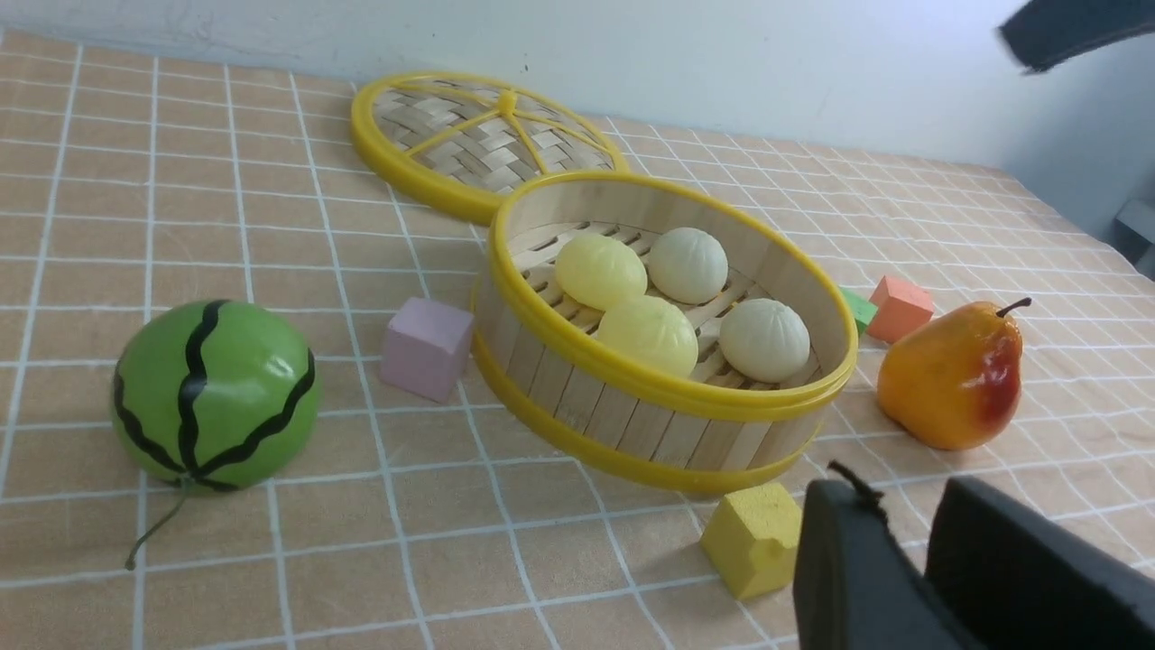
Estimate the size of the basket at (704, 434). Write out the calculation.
True size ≈ 19.1 cm
Edges: (488, 256), (825, 412)
Size in the image = √((825 - 488)² + (412 - 256)²) = 371 px
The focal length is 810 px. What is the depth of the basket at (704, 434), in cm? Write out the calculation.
Depth = focal length · true size / size in the image = 810 · 19.1 / 371 = 41.7 cm
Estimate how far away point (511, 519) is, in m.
0.368
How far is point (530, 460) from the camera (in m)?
0.402
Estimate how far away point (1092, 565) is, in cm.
9.3
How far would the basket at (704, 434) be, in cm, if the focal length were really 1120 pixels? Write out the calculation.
Depth = focal length · true size / size in the image = 1120 · 19.1 / 371 = 57.7 cm
